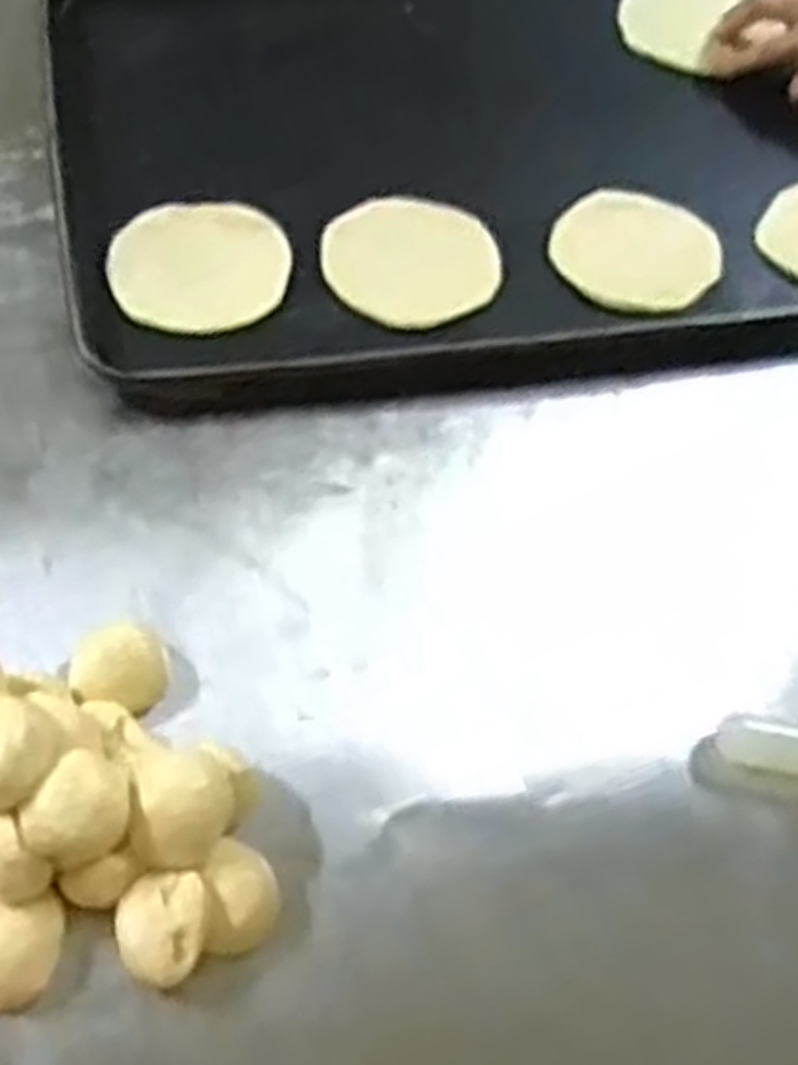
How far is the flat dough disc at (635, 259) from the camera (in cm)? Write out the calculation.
Opposite edges: (547, 253), (723, 253)
Physical size: about 11.7 cm
Size in the image = 723 - 547 = 176 px
Focal length: about 1270 px
Distance from the camera = focal length * physical size / size in the image = 1270 * 11.7 / 176 = 84.4 cm
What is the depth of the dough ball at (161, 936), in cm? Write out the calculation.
Opposite edges: (161, 871), (161, 989)
Physical size: about 5.5 cm
Size in the image = 989 - 871 = 118 px
Distance from the camera = focal length * physical size / size in the image = 1270 * 5.5 / 118 = 59.2 cm
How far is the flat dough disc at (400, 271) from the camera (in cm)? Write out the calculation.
Opposite edges: (320, 265), (502, 265)
Physical size: about 11.8 cm
Size in the image = 502 - 320 = 182 px
Distance from the camera = focal length * physical size / size in the image = 1270 * 11.8 / 182 = 82.3 cm
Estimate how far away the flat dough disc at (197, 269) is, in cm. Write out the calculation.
Opposite edges: (104, 269), (292, 269)
Physical size: about 12.2 cm
Size in the image = 292 - 104 = 188 px
Distance from the camera = focal length * physical size / size in the image = 1270 * 12.2 / 188 = 82.4 cm
